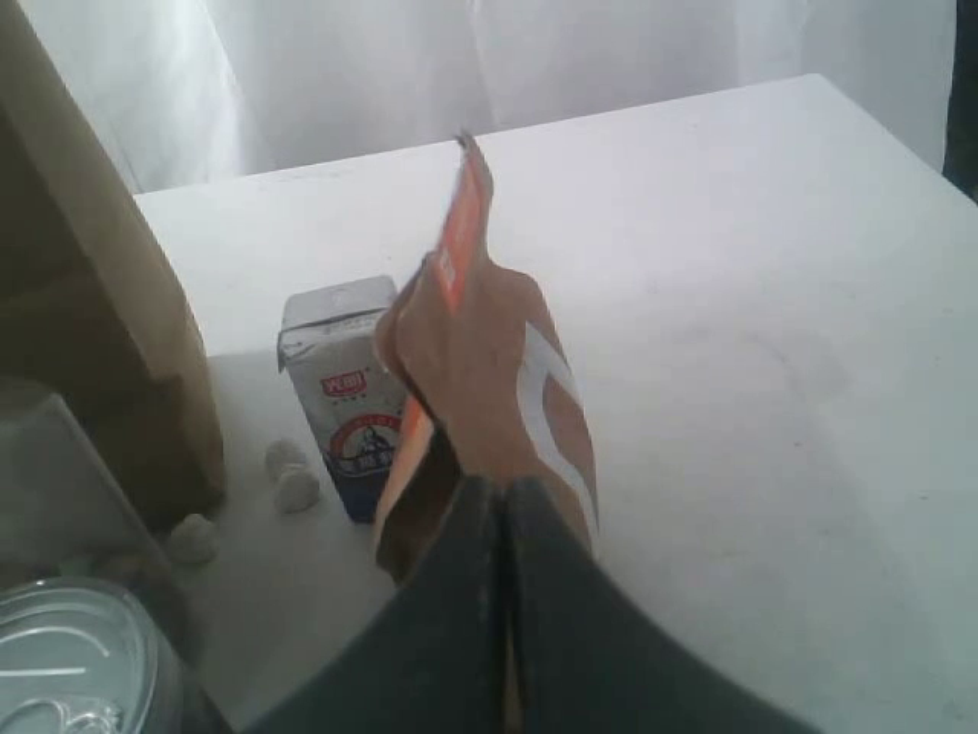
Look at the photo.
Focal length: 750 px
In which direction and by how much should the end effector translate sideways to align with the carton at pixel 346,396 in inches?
Left: 2.2 in
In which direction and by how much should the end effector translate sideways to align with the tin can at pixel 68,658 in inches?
Left: 3.8 in
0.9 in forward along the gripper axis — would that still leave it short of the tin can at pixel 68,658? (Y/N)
Y
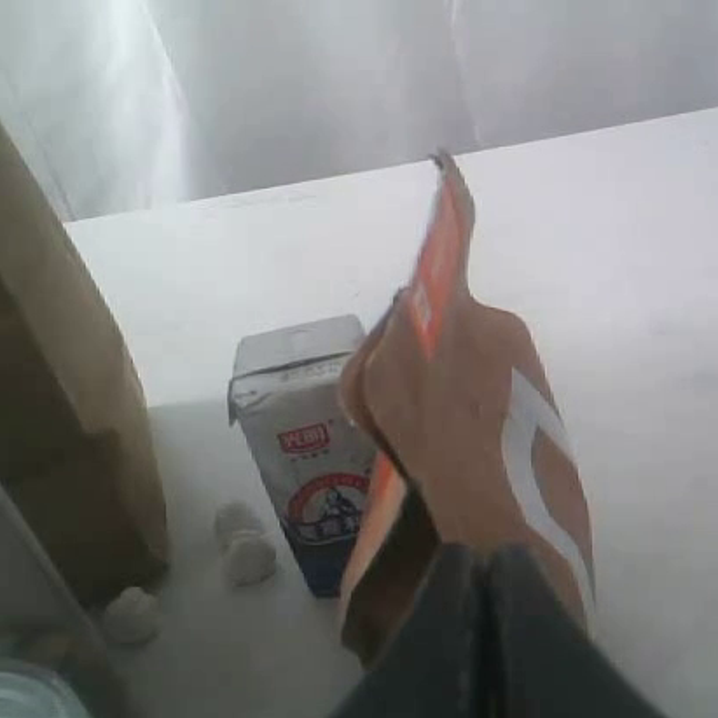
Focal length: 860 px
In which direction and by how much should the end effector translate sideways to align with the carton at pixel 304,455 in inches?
Left: 2.3 in
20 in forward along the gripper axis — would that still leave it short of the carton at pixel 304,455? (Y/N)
N
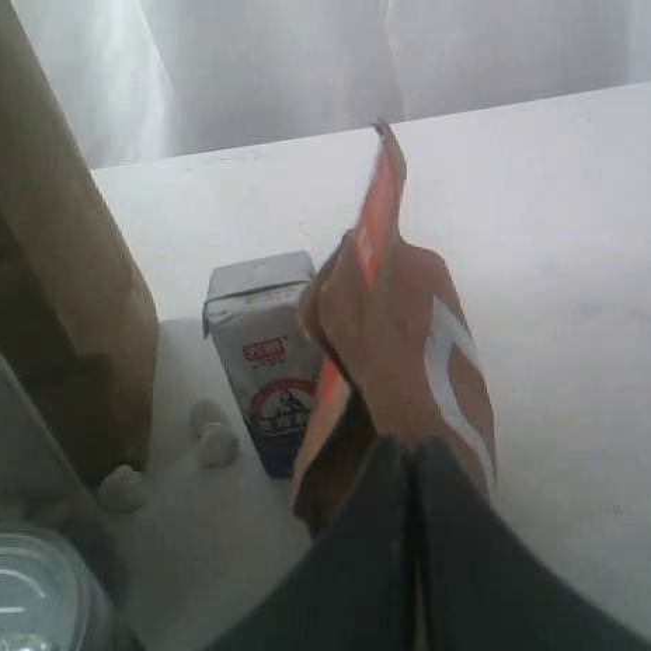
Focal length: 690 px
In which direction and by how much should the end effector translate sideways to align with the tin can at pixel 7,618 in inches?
Left: 3.8 in
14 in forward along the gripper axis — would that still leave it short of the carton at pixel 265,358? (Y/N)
N
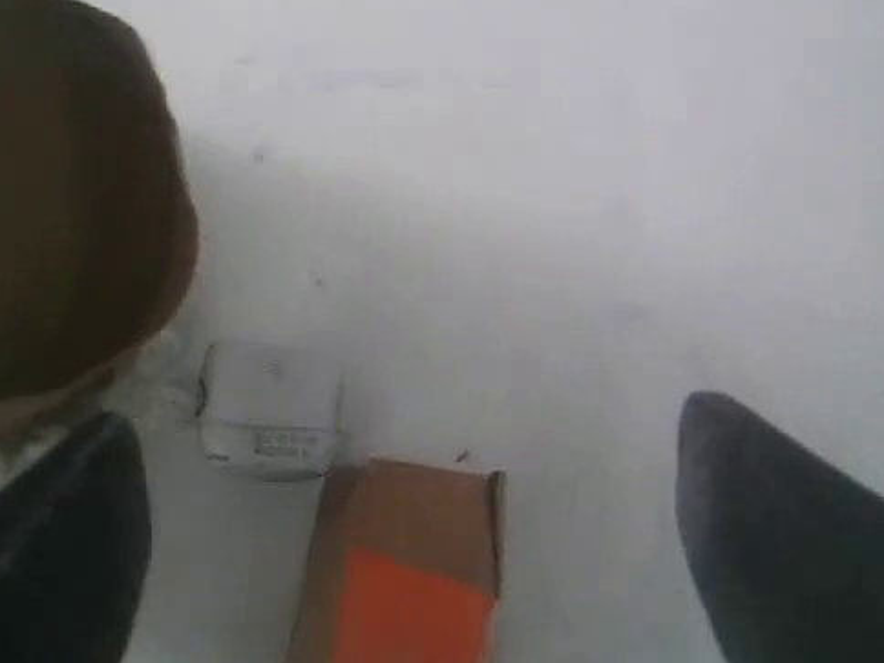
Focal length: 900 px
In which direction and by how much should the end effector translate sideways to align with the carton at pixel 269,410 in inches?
Left: 1.6 in
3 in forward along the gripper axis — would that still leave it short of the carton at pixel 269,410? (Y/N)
Y
